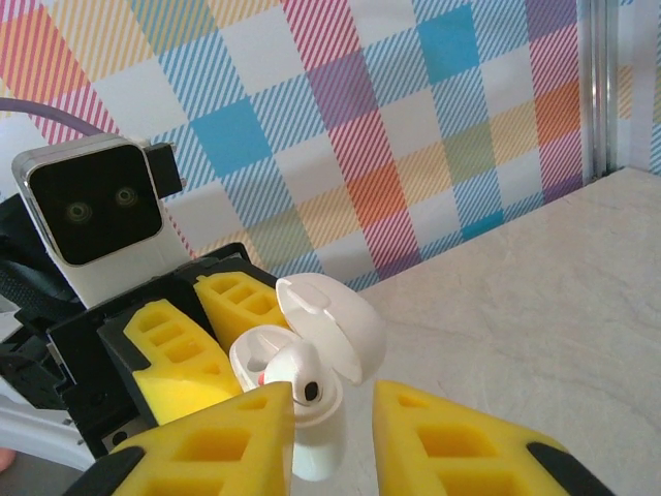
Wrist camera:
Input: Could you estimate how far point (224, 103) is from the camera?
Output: 55.4 cm
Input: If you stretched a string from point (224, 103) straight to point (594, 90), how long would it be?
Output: 60.8 cm
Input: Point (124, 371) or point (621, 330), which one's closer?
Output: point (124, 371)
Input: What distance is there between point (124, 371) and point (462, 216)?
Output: 68.6 cm
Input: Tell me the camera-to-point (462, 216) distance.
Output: 73.3 cm
